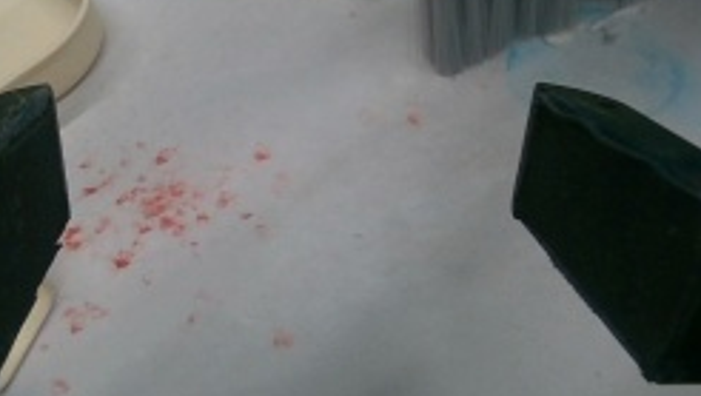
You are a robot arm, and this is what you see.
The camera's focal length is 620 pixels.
Please report the distance between the lens and point <303, 160>. Use millimetres. -> 180 mm
So how far away from us is point <360, 195> in this picture? Use millimetres. -> 172 mm
How far does the camera sit from point <491, 84>? Use millimetres. -> 188 mm
depth of point <69, 371>
Use millimetres. -> 151 mm
Distance from camera: which is greater, point <237, 35> or point <403, 303>? -> point <237, 35>
Give me the range from the camera to point <166, 58>. Use millimetres. -> 215 mm
Estimate, in the real 3D scene, the distance from point <403, 303> to point <237, 35>. Use millimetres. -> 117 mm
Can you measure point <491, 84> to point <303, 160>? Use millimetres. -> 60 mm
